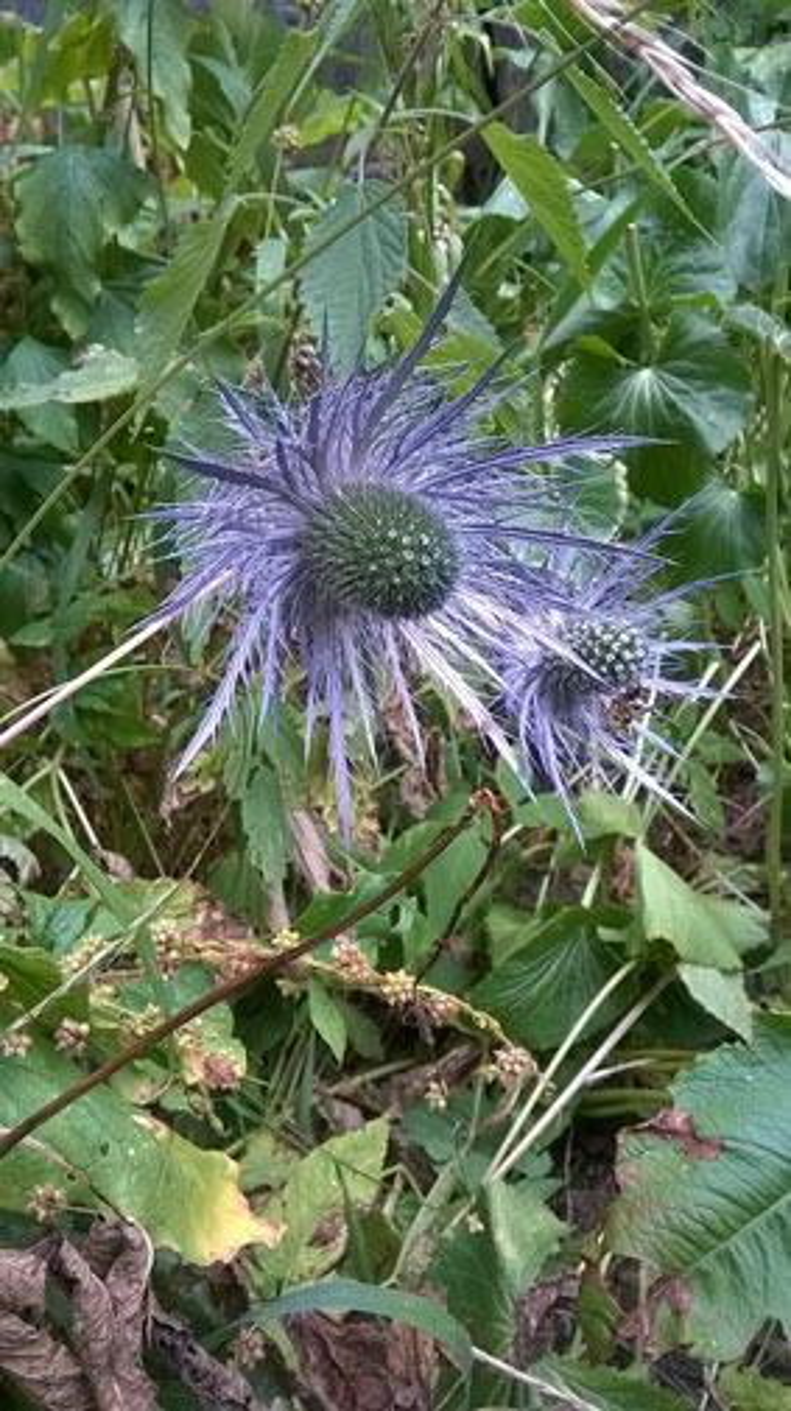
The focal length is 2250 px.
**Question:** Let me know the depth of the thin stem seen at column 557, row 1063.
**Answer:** 53.4 cm

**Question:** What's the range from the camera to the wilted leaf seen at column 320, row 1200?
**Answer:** 46.7 cm

